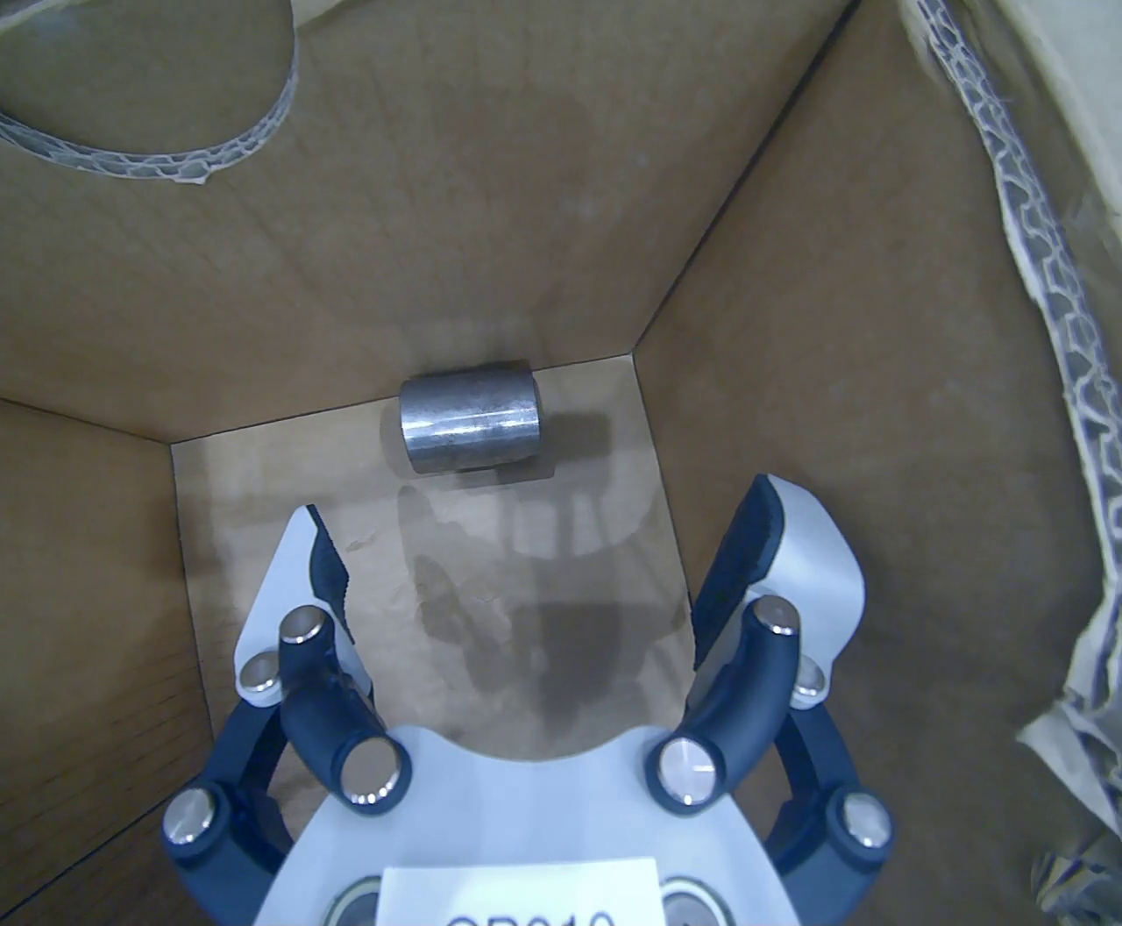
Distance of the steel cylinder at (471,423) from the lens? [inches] 6.2
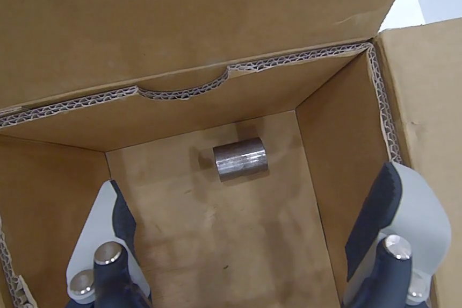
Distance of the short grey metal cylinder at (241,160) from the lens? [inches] 10.3
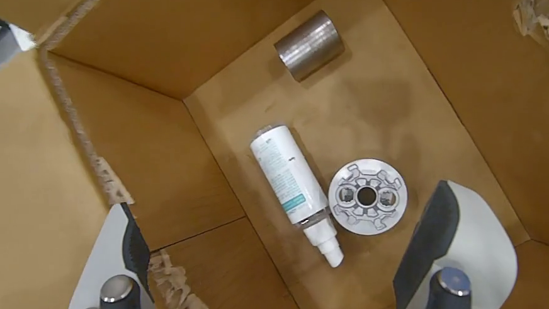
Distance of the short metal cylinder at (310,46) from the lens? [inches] 10.3
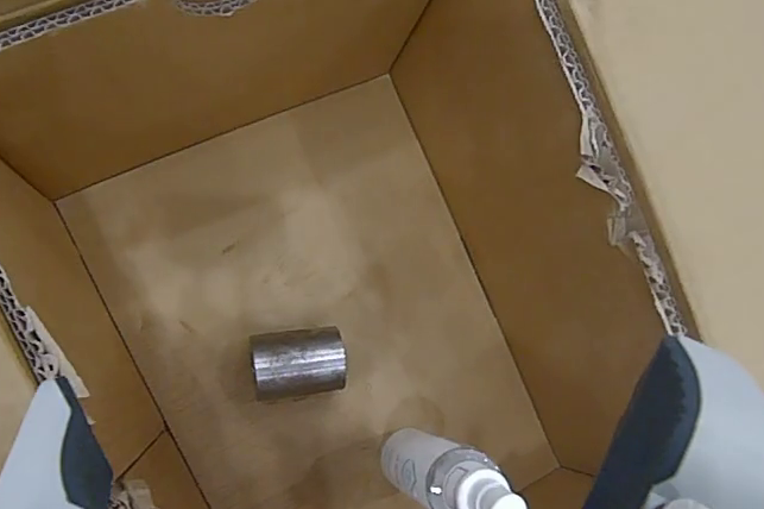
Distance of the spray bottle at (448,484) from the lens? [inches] 10.3
